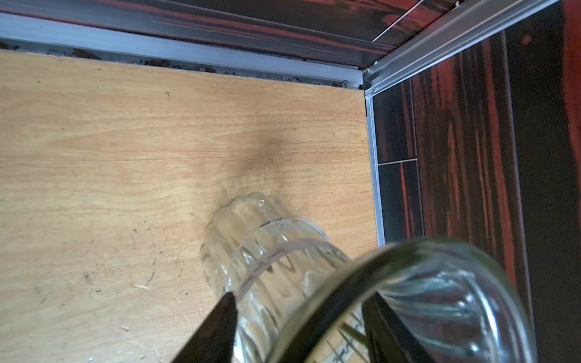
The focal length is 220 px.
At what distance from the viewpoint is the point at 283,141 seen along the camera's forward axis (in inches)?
10.88

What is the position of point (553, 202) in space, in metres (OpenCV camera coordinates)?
(0.253, 0.019, 0.210)

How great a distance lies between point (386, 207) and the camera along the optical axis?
35.0 centimetres

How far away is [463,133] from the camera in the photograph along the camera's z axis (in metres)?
0.278

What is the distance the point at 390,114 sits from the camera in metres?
0.354

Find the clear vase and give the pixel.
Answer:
(265, 240)

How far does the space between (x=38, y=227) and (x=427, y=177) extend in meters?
0.428

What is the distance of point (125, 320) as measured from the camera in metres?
0.206

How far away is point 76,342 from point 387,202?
0.378 metres

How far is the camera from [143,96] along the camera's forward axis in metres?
0.218

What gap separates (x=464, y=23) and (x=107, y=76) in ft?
1.205

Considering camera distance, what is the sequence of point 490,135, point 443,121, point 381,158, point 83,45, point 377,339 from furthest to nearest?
point 381,158 → point 443,121 → point 490,135 → point 83,45 → point 377,339

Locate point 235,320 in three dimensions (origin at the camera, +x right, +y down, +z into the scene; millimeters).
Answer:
(-22, 53, 93)

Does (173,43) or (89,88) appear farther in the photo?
(173,43)

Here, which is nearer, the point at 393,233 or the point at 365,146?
the point at 365,146

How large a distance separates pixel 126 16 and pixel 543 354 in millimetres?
494

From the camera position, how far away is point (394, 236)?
35.8 centimetres

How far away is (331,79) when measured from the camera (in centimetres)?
31.1
